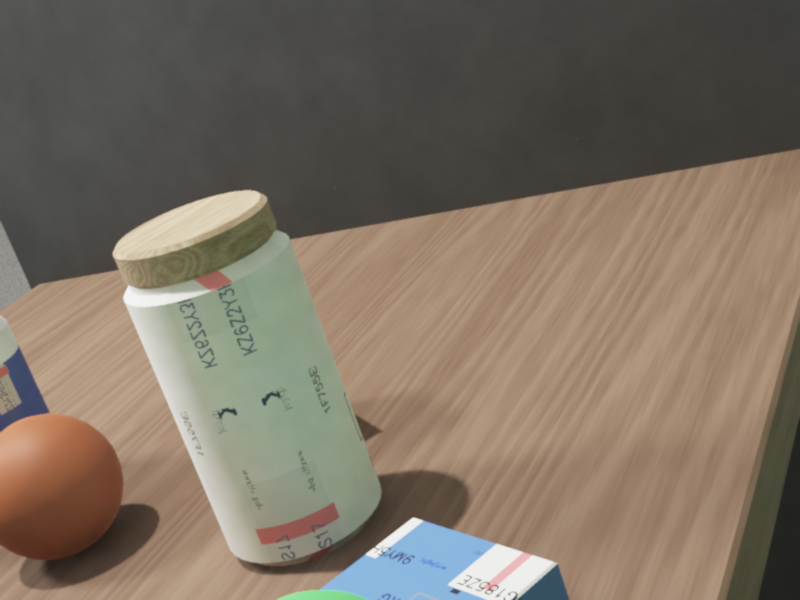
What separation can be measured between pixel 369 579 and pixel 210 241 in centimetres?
13.4

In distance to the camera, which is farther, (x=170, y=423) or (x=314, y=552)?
(x=170, y=423)

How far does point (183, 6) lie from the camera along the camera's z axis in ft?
2.95

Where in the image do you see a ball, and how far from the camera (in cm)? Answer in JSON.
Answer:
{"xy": [56, 486], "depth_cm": 53.2}

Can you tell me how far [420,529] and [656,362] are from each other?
17.7 centimetres

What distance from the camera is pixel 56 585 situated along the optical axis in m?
0.54

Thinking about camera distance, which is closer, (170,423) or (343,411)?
(343,411)

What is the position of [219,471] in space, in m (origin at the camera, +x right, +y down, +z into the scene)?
(-0.071, 0.067, 0.479)

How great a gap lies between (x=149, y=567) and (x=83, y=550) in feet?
0.17

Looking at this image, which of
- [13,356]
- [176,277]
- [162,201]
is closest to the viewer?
[176,277]

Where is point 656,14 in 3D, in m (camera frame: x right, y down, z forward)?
(0.161, -0.179, 0.768)

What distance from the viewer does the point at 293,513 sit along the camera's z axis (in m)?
0.48

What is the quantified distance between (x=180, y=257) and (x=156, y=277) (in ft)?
0.04

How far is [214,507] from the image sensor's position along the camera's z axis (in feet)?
1.63

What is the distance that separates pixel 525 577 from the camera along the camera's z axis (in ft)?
1.26

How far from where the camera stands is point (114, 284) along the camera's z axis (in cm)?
99.7

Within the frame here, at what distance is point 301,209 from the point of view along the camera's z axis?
0.94 meters

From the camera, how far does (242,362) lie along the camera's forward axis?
0.46 m
